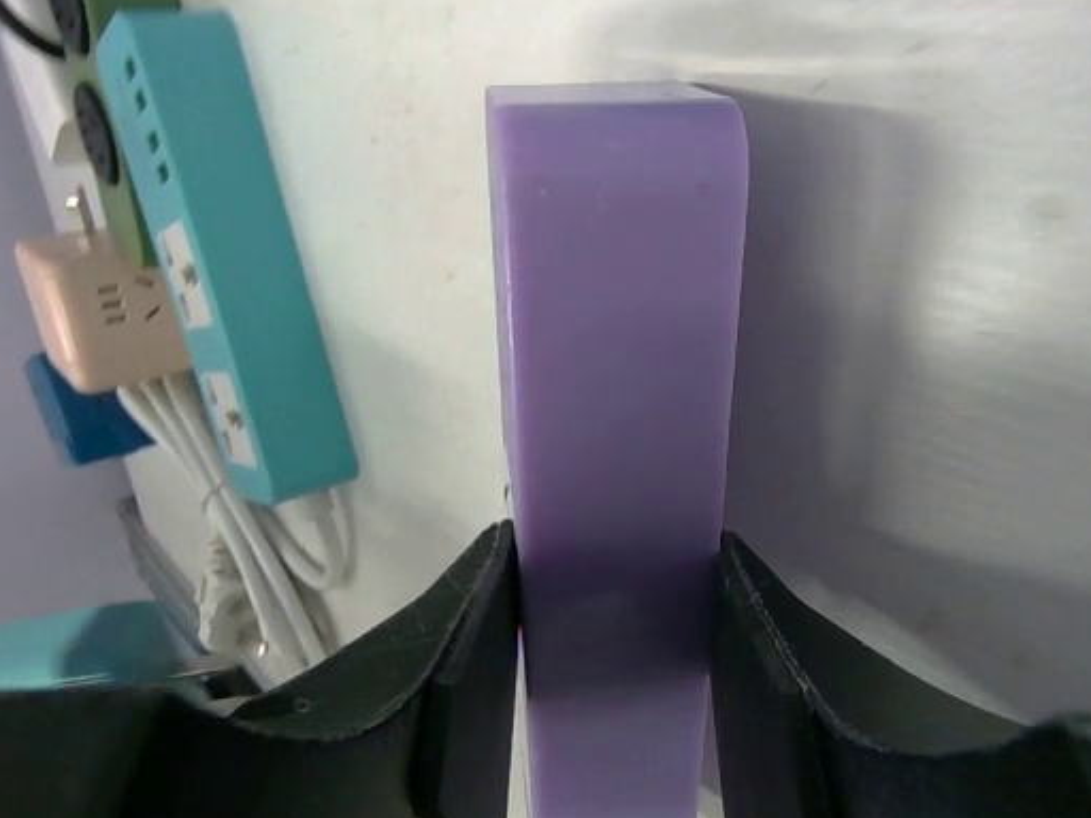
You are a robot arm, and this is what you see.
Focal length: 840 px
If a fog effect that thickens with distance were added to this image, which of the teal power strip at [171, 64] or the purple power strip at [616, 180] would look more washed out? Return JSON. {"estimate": "the teal power strip"}
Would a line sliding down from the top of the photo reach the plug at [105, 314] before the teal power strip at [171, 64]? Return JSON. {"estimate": "no"}
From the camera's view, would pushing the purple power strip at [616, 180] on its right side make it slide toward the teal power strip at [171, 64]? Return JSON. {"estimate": "yes"}
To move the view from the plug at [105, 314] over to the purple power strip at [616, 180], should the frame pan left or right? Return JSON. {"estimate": "right"}
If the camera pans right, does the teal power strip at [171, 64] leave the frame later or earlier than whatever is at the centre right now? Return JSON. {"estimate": "earlier"}
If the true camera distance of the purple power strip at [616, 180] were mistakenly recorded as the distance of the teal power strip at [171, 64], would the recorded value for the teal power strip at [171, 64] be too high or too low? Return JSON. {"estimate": "too low"}
